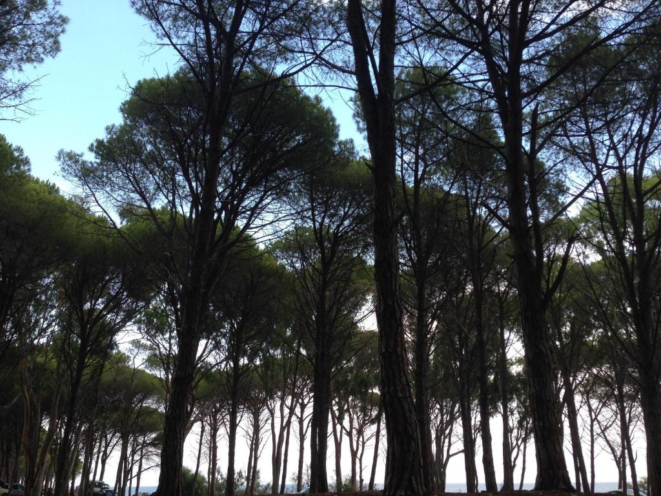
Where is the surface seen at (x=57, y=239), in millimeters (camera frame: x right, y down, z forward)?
(-5959, -176, 11109)

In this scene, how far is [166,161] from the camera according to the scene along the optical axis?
839 centimetres

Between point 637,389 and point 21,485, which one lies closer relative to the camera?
point 637,389

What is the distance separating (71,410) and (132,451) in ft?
39.1

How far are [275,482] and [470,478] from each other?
344 inches

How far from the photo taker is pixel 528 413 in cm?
1645

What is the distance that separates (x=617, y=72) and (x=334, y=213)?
17.4 ft

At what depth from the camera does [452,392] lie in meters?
17.7

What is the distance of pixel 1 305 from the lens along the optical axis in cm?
1048

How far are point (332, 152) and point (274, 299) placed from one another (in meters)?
4.82

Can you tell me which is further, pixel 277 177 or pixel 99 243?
pixel 99 243

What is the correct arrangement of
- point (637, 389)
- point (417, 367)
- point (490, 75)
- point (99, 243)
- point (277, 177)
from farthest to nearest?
1. point (637, 389)
2. point (99, 243)
3. point (277, 177)
4. point (417, 367)
5. point (490, 75)

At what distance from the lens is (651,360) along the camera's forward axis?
6297 mm

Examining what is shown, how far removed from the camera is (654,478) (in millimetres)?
6039

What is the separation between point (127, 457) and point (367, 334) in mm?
11609

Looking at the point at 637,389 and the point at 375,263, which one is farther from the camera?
the point at 637,389

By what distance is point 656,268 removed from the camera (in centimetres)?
994

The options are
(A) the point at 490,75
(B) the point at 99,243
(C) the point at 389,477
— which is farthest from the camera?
(B) the point at 99,243

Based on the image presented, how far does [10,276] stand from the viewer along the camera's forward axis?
10.6 metres

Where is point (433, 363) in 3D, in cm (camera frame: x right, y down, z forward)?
(339, 380, 1675)

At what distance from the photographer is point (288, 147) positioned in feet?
28.6

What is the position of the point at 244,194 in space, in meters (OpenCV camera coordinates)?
(-1.24, -0.77, 7.32)

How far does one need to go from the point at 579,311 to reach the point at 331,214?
7552 mm
